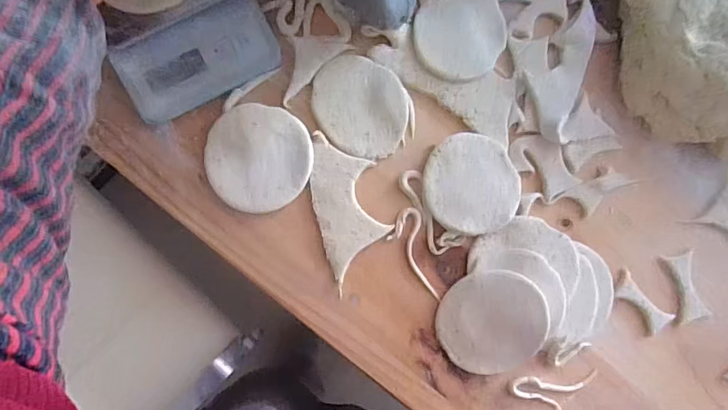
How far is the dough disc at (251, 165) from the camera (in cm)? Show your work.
Endpoints: (257, 102), (257, 214)
Actual size ≈ 11.6 cm
Apparent size = 214 - 102 = 112 px
Focal length ≈ 460 px
Depth = focal length · actual size / apparent size = 460 · 11.6 / 112 = 47.6 cm
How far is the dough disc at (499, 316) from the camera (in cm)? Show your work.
Endpoints: (434, 322), (549, 322)
Actual size ≈ 12.0 cm
Apparent size = 549 - 434 = 115 px
Depth = focal length · actual size / apparent size = 460 · 12.0 / 115 = 48.0 cm
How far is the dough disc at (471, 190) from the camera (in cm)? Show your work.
Endpoints: (471, 132), (471, 236)
Actual size ≈ 11.1 cm
Apparent size = 236 - 132 = 104 px
Depth = focal length · actual size / apparent size = 460 · 11.1 / 104 = 49.1 cm
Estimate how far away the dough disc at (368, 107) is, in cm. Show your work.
Endpoints: (362, 55), (362, 158)
Actual size ≈ 11.0 cm
Apparent size = 158 - 55 = 103 px
Depth = focal length · actual size / apparent size = 460 · 11.0 / 103 = 49.1 cm
